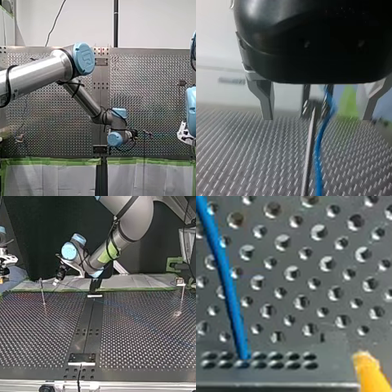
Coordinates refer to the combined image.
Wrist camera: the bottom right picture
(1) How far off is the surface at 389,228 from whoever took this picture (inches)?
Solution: approximately 11.7in
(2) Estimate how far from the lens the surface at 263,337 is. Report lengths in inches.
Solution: approximately 12.9in
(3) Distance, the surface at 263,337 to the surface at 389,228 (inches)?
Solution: approximately 3.8in
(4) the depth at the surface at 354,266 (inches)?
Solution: approximately 12.1in
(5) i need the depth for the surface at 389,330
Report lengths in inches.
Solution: approximately 13.1in
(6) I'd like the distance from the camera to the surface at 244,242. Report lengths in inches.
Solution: approximately 11.6in
